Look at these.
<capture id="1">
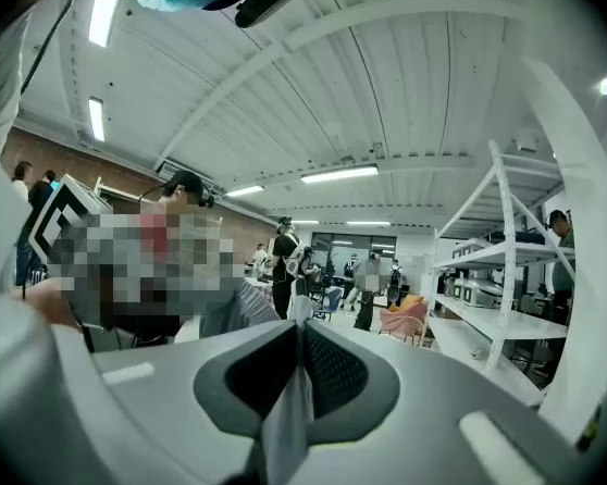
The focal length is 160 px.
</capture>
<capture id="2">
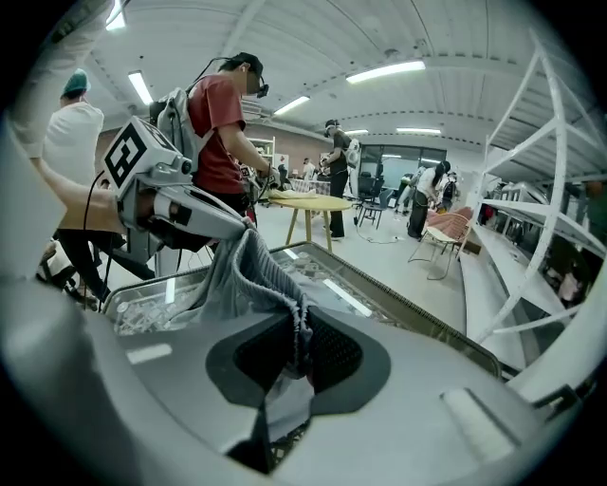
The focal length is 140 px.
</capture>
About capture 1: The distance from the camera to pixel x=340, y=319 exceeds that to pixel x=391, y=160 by 1.50 m.
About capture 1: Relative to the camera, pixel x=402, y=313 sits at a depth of 2.21 m.
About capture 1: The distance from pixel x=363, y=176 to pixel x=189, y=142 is 3.20 m.
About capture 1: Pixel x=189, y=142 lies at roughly 2.27 m from the camera.
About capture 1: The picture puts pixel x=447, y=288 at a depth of 1.69 m.
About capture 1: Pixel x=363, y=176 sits 2.79 m from the camera.
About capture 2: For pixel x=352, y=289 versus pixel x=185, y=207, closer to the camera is pixel x=185, y=207.
